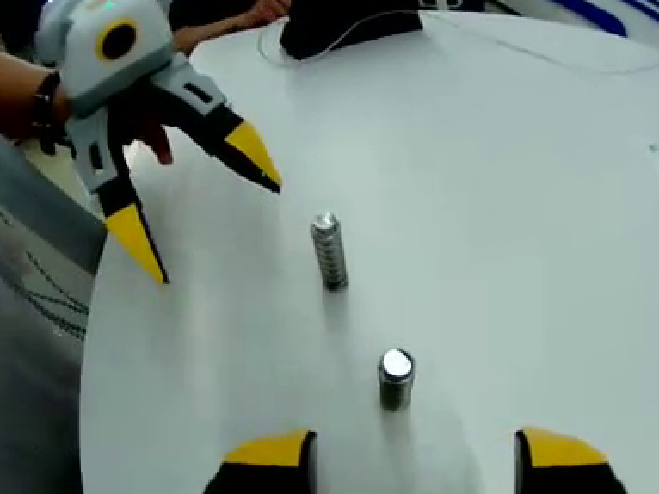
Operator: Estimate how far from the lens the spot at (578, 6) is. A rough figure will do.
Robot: 1875 millimeters
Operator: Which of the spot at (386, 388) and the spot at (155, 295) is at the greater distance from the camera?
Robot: the spot at (155, 295)
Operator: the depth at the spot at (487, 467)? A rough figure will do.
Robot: 149 millimeters
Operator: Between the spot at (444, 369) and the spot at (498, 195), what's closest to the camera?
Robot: the spot at (444, 369)
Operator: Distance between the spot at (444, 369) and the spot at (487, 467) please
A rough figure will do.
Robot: 61 millimeters
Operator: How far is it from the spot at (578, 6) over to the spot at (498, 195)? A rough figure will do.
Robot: 3008 millimeters
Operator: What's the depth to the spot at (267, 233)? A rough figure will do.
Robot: 267 millimeters
